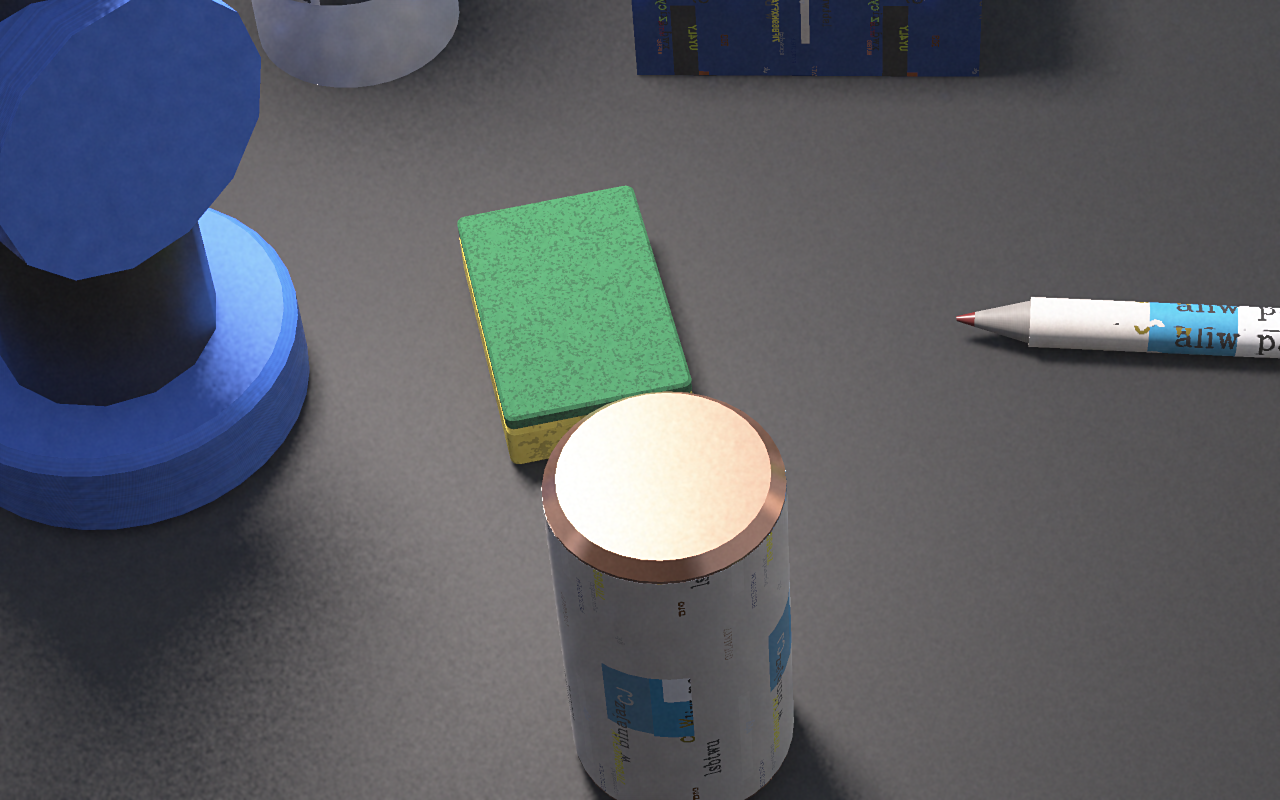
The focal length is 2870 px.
How much greater is the camera distance to the sponge at (568, 313) than to the can at (673, 597) (m)?
Estimated 0.186 m.
How much greater is the camera distance to point (1102, 170) than to point (750, 440) (m)?
Estimated 0.230 m.
How much greater is the camera distance to point (847, 6) than to point (322, 770) (m)?
Estimated 0.158 m.
Say how far point (1102, 170) is from point (847, 6). (in m)
0.107 m
Could you estimate how far point (977, 64) is from the camera (m)?
It's about 1.036 m away.
Compute the depth of point (240, 367) in camera coordinates. (in m)
Depth: 0.922 m.
How far away from the viewer does point (274, 268) sit (m)?
Its depth is about 0.950 m.
